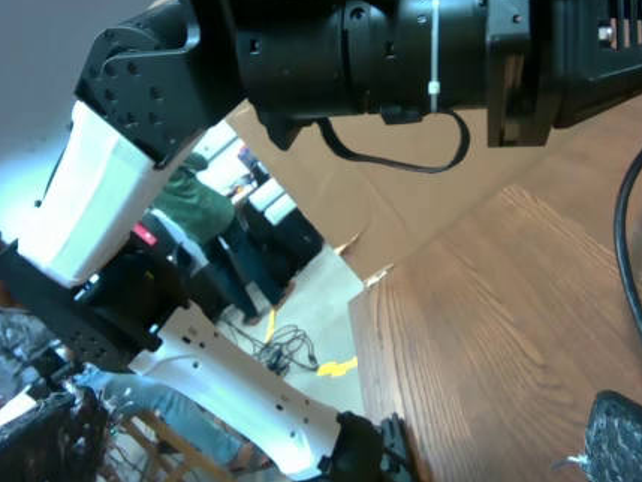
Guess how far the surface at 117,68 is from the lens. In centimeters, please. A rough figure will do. 22 centimeters.
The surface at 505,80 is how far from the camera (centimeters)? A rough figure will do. 17 centimeters.
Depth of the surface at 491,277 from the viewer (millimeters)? 772 millimeters.
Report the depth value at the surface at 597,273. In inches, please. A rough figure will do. 25 inches.
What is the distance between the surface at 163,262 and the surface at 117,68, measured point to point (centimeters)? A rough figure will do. 24 centimeters.
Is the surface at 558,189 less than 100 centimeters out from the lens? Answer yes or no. Yes.
